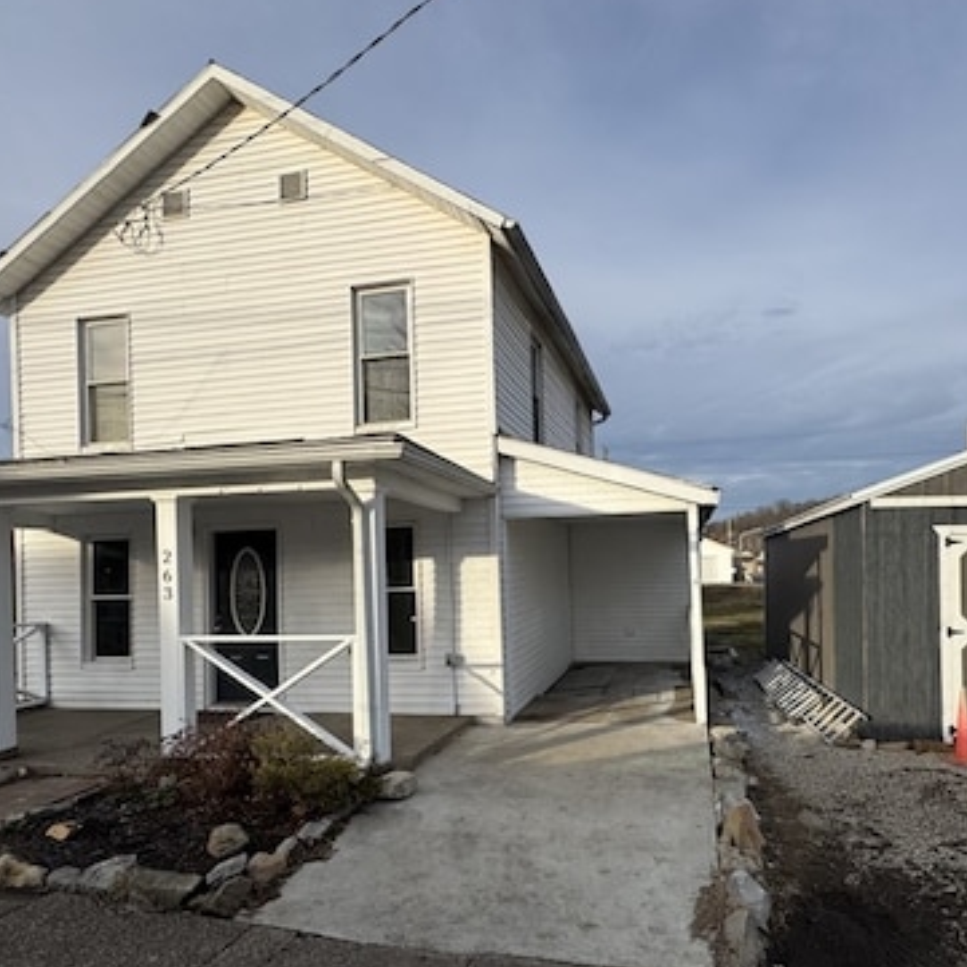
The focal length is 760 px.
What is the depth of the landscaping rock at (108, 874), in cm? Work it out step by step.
Opposite edges: (80, 884), (136, 862)
Real size ≈ 34.2 cm
Size in pixels = √((136 - 80)² + (884 - 862)²) = 60 px
Depth = focal length × real size / size in pixels = 760 × 34.2 / 60 = 433.2 cm
